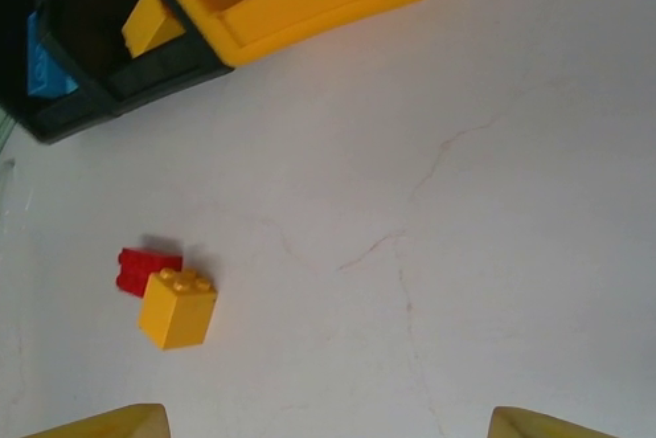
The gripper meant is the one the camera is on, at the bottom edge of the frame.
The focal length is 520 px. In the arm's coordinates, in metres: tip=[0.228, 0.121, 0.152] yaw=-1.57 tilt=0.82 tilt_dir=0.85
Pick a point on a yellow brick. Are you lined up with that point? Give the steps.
Yellow brick: pixel (179, 303)
Where the gripper would land if lowered straight down: (552, 341)
Error right in the picture ≈ -0.206 m
Error up in the picture ≈ 0.006 m
Picture right, in the arm's axes = (cos(yaw), sin(yaw)) = (cos(-1.57), sin(-1.57)) = (0.001, -1.000)
Picture up, in the arm's axes = (-sin(yaw), cos(yaw)) = (1.000, 0.001)
Move = error right · picture right + error up · picture up = -0.206 · (0.001, -1.000) + 0.006 · (1.000, 0.001) = (0.006, 0.206) m
Target = tip + move = (0.228, 0.121) + (0.006, 0.206) = (0.234, 0.327) m
Distance to move = √(0.006² + 0.206²) = 0.206 m
Lined up (within 0.02 m)? 0.206 ≥ 0.02, so no
